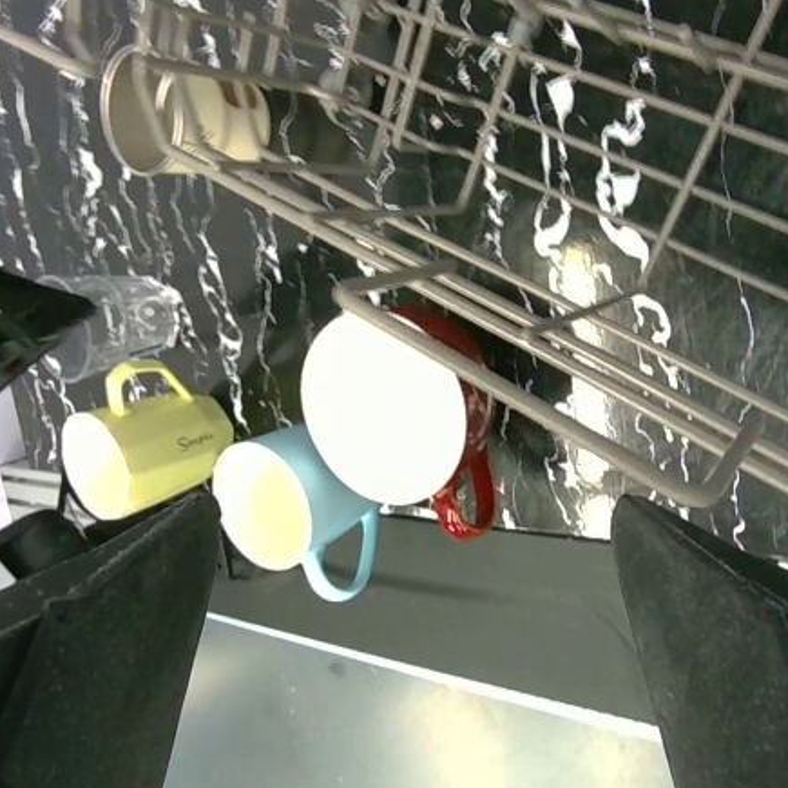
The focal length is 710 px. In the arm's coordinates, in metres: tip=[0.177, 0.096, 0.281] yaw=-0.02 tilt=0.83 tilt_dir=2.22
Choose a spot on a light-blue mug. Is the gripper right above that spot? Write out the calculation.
Light-blue mug: at (283, 504)
Where the gripper would land: (608, 399)
Gap right in the image: about -0.240 m
Gap up in the image: about -0.117 m
Image right, in the arm's axes = (cos(yaw), sin(yaw)) = (cos(-0.02), sin(-0.02)) = (1.000, -0.020)
Image up, in the arm's axes = (-sin(yaw), cos(yaw)) = (0.020, 1.000)
Move = gap right * image right + gap up * image up = -0.240 * (1.000, -0.020) + (-0.117) * (0.020, 1.000) = (-0.242, -0.112) m
Goal = tip + move = (0.177, 0.096) + (-0.242, -0.112) = (-0.065, -0.016) m
Length of the move = sqrt((-0.242)^2 + (-0.112)^2) = 0.267 m
Lined up (within 0.02 m)? 0.267 >= 0.02, so no
